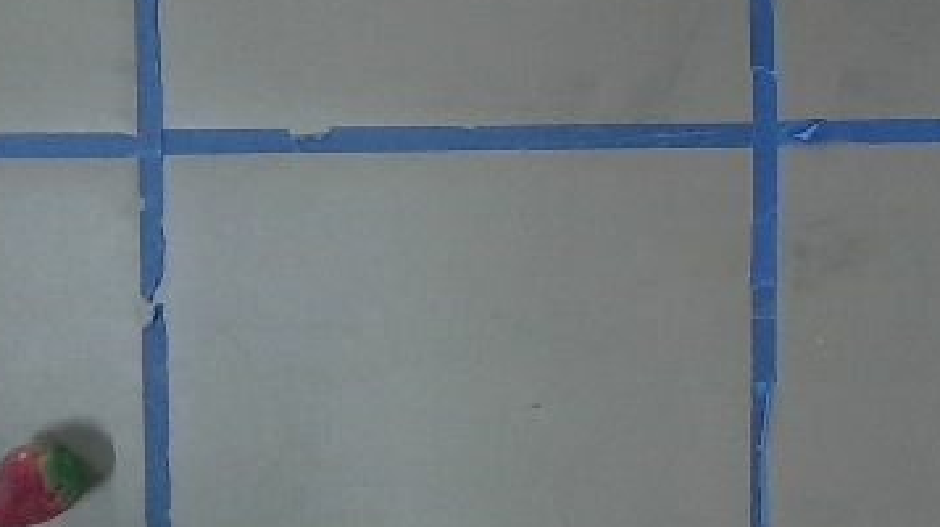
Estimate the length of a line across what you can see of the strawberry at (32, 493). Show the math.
Actual size ≈ 2.8 cm
Edge pixels: (1, 462), (53, 514)
Size in pixels = sqrt((53 - 1)^2 + (514 - 462)^2) = 74 px
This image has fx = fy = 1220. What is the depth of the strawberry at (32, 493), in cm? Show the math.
Distance from the camera = focal length * actual size / size in pixels = 1220 * 2.8 / 74 = 46.2 cm
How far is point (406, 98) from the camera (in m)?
0.487
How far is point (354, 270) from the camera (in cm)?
48.8
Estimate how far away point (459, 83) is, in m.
0.487
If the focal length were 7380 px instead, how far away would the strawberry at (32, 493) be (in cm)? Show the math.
Distance from the camera = focal length * actual size / size in pixels = 7380 * 2.8 / 74 = 279.2 cm
